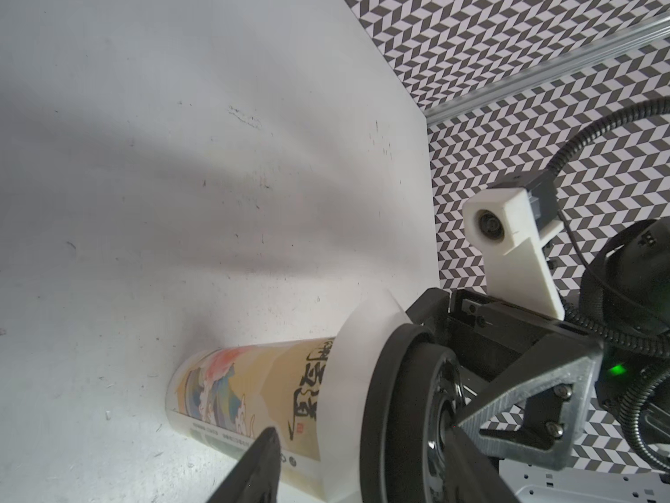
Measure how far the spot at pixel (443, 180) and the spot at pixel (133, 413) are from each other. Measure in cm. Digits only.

82.6

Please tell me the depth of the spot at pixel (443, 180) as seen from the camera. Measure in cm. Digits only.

83.7

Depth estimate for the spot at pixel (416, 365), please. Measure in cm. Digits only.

11.4

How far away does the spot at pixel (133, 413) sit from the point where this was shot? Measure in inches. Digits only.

7.9

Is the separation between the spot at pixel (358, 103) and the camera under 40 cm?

no

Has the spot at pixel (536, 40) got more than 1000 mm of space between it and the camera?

no

